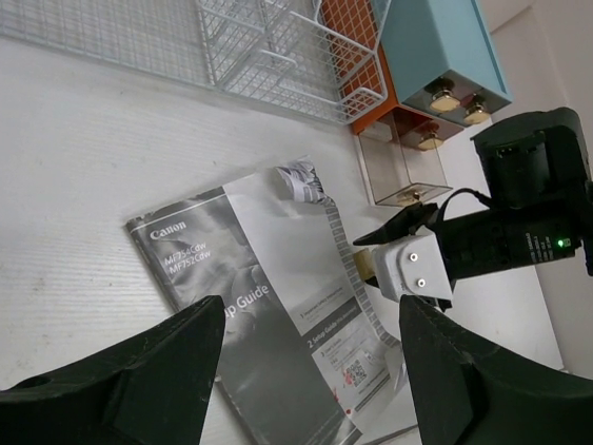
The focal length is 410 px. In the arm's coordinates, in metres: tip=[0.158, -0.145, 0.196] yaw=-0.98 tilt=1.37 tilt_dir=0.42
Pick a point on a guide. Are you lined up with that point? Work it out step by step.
Guide: at (270, 327)
Where the gripper would land if lowered vertically: (139, 369)
Error right in the image: about 0.099 m
Error up in the image: about 0.045 m
Image right, in the arm's axes = (cos(yaw), sin(yaw)) = (cos(-0.98), sin(-0.98)) = (0.557, -0.830)
Image up, in the arm's axes = (-sin(yaw), cos(yaw)) = (0.830, 0.557)
Move = error right * image right + error up * image up = 0.099 * (0.557, -0.830) + 0.045 * (0.830, 0.557) = (0.092, -0.057) m
New position = tip + move = (0.158, -0.145) + (0.092, -0.057) = (0.250, -0.202) m
Length of the move = sqrt(0.092^2 + (-0.057)^2) = 0.108 m
Lined up (within 0.02 m)? 0.108 >= 0.02, so no
